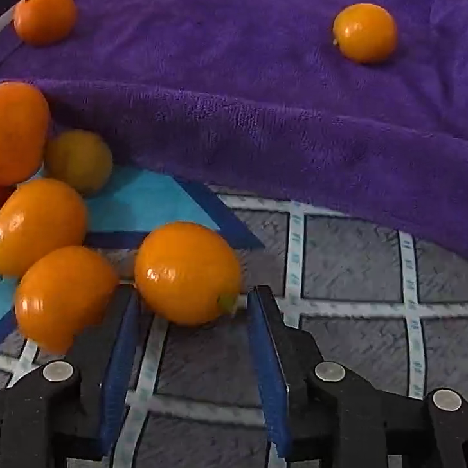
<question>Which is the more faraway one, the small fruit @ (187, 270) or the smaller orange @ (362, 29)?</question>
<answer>the smaller orange</answer>
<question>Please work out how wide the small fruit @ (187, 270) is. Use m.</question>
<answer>roughly 0.031 meters</answer>
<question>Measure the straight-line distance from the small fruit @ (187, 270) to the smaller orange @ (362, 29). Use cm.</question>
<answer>roughly 15.2 centimeters</answer>
